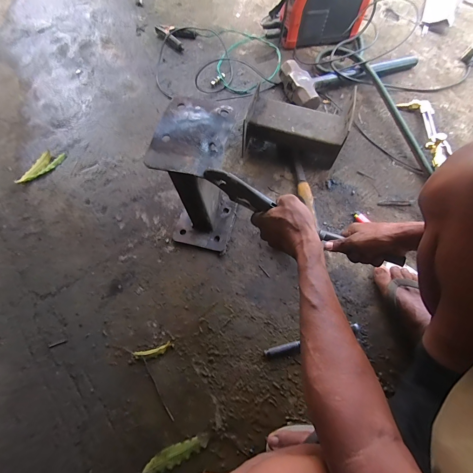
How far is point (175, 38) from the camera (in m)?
0.912
